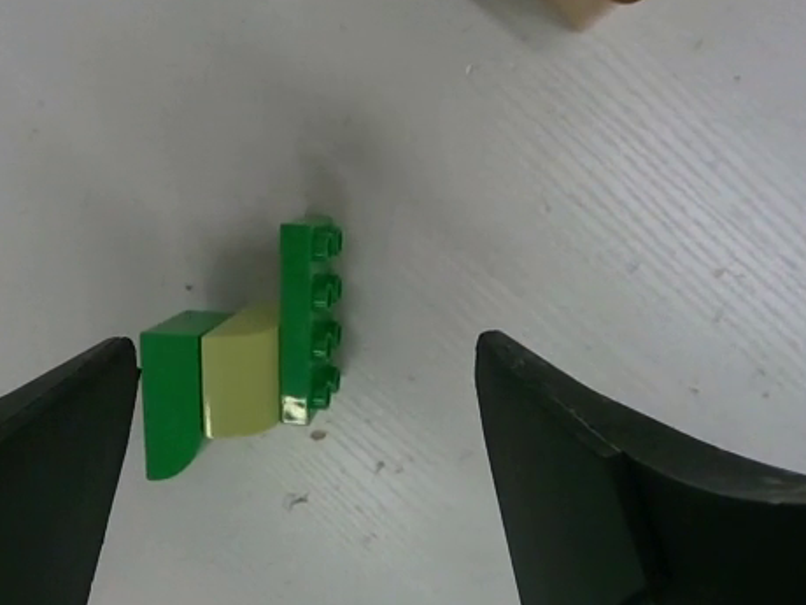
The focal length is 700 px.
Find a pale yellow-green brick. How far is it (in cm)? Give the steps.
Position in the image: (242, 346)
Edge pixels: (201, 371), (277, 370)
Span in the image = √((277 - 201)² + (371 - 370)²) = 76 px
Actual span ≈ 2.3 cm
Distance from the camera = focal length · actual span / span in the image = 700 · 2.3 / 76 = 21.2 cm
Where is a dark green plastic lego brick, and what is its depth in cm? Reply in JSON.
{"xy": [172, 342], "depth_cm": 20.5}
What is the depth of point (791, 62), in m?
0.203
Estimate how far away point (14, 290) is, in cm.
26.6
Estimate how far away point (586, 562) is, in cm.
8.6
